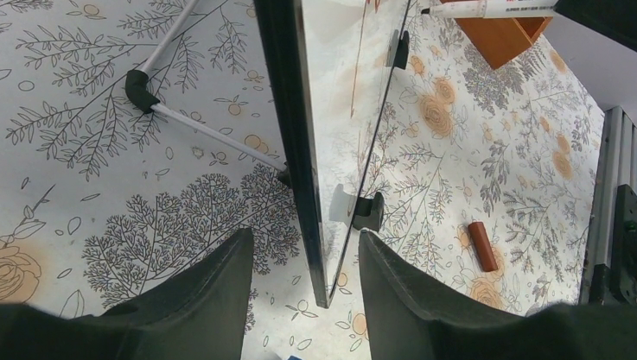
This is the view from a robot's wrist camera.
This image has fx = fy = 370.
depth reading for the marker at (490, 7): 20.3 cm.
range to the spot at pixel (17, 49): 18.5 cm.
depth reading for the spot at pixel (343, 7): 9.0 cm.
